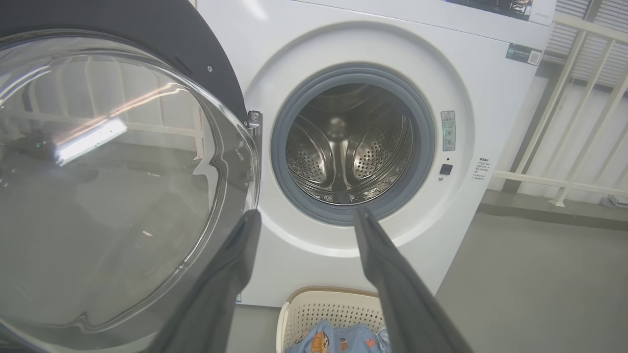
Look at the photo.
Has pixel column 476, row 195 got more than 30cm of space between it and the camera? yes
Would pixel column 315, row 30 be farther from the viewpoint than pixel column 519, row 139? no
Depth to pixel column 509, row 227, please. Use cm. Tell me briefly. That's 133.7cm.
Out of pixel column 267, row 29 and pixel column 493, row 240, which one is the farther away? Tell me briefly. I'd go with pixel column 493, row 240.
